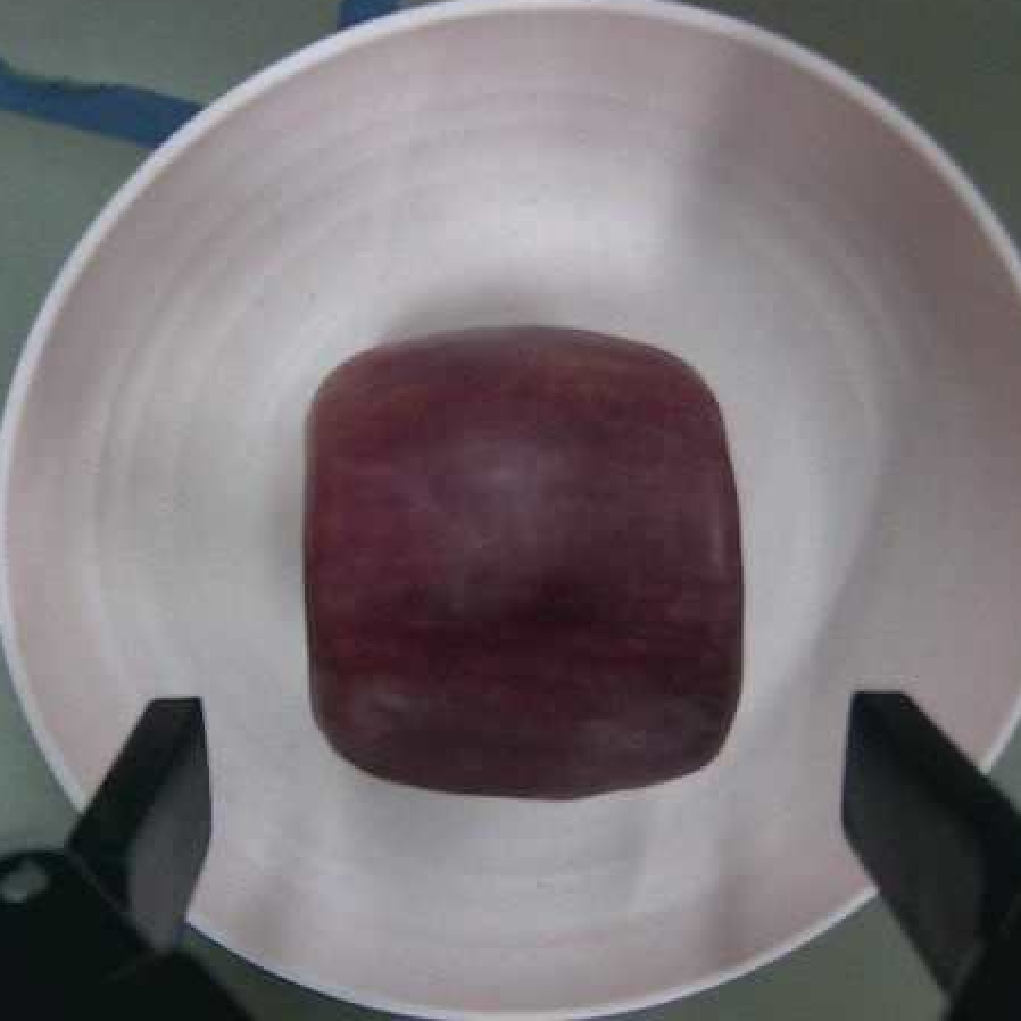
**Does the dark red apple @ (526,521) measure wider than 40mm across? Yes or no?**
yes

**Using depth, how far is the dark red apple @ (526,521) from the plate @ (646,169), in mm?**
87mm

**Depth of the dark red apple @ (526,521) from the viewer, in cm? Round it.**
13cm

